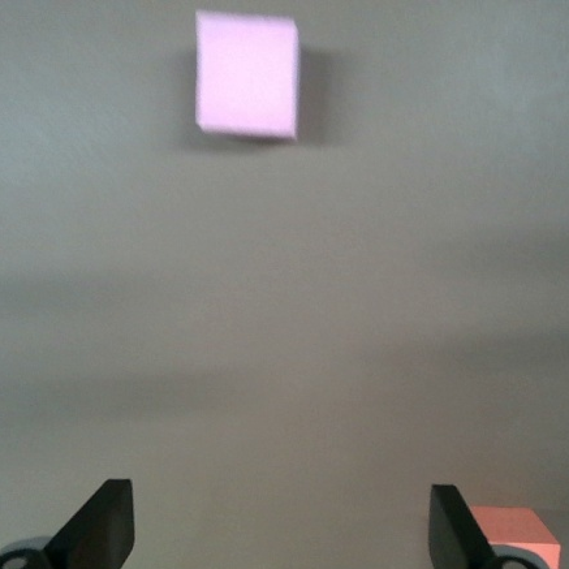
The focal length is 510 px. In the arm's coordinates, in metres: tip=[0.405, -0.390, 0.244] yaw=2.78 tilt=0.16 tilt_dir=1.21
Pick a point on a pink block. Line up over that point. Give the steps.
Pink block: pixel (246, 74)
Spot straight below the gripper: (300, 320)
Error right in the picture ≈ -0.027 m
Error up in the picture ≈ 0.170 m
Picture right, in the arm's axes = (cos(yaw), sin(yaw)) = (cos(2.78), sin(2.78)) = (-0.935, 0.354)
Picture up, in the arm's axes = (-sin(yaw), cos(yaw)) = (-0.354, -0.935)
Move = error right × picture right + error up × picture up = -0.027 × (-0.935, 0.354) + 0.170 × (-0.354, -0.935) = (-0.035, -0.169) m
New position = tip + move = (0.405, -0.390) + (-0.035, -0.169) = (0.370, -0.559) m
Length of the move = √((-0.035)² + (-0.169)²) = 0.173 m
Lined up before moving (within 0.02 m)? 0.173 ≥ 0.02, so no
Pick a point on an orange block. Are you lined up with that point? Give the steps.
Orange block: pixel (517, 534)
Spot straight below the gripper: (300, 320)
Error right in the picture ≈ 0.177 m
Error up in the picture ≈ -0.179 m
Picture right, in the arm's axes = (cos(yaw), sin(yaw)) = (cos(2.78), sin(2.78)) = (-0.935, 0.354)
Picture up, in the arm's axes = (-sin(yaw), cos(yaw)) = (-0.354, -0.935)
Move = error right × picture right + error up × picture up = 0.177 × (-0.935, 0.354) + (-0.179) × (-0.354, -0.935) = (-0.102, 0.230) m
New position = tip + move = (0.405, -0.390) + (-0.102, 0.230) = (0.303, -0.160) m
Length of the move = √((-0.102)² + 0.230²) = 0.252 m
Lined up (within 0.02 m)? 0.252 ≥ 0.02, so no
